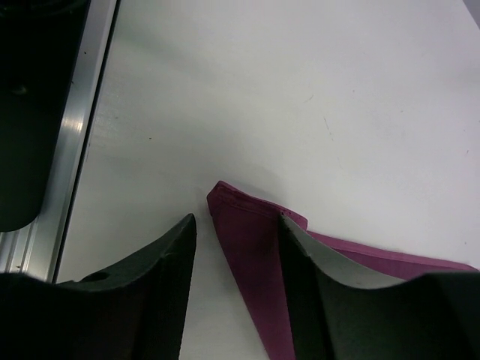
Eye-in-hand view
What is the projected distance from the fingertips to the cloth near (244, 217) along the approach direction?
0.012 m.

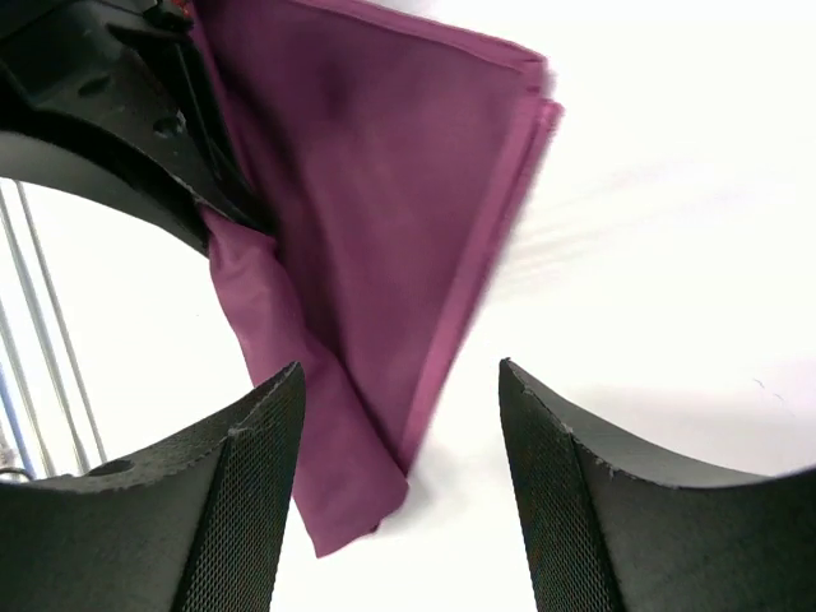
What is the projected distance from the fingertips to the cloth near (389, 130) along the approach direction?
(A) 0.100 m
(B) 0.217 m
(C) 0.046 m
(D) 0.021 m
A

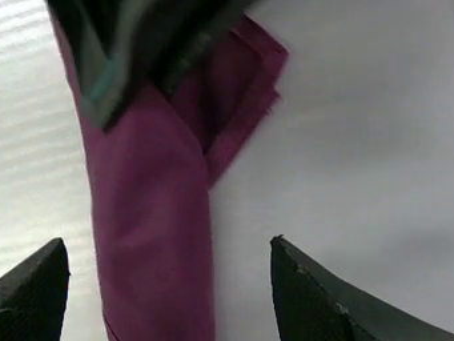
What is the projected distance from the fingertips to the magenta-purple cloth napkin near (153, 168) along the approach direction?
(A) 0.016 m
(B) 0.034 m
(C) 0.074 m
B

